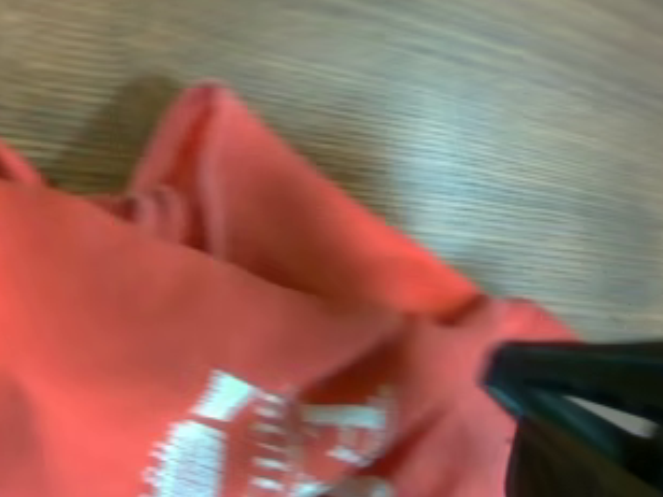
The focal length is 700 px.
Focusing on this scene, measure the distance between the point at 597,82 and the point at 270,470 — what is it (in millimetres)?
217

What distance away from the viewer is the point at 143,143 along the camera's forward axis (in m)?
0.187

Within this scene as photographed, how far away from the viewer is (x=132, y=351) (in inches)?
6.91

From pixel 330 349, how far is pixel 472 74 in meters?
0.119

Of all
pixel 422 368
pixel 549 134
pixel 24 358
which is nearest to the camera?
pixel 24 358

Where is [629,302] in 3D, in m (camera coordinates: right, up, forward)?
(0.141, -0.025, 0.354)

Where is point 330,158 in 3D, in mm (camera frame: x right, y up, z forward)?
(-1, 29, 228)

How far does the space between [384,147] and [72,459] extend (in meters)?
0.139

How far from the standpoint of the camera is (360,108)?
0.232 metres

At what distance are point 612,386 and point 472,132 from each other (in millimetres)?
100

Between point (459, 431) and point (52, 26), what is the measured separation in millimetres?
189

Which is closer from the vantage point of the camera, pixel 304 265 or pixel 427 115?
pixel 304 265

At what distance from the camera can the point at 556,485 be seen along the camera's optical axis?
8.7 cm

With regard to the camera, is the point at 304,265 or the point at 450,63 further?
the point at 450,63

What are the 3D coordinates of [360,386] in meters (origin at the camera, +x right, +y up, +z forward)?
(0.008, -0.043, 0.225)

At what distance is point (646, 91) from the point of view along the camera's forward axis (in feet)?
1.104

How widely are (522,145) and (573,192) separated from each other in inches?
1.65

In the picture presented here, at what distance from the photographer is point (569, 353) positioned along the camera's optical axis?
242mm

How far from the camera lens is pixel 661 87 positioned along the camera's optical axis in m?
0.345

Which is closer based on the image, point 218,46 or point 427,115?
point 218,46

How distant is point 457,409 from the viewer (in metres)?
0.256

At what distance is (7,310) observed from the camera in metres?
0.158

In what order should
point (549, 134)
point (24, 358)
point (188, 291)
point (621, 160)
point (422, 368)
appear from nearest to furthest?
point (24, 358) < point (188, 291) < point (422, 368) < point (549, 134) < point (621, 160)
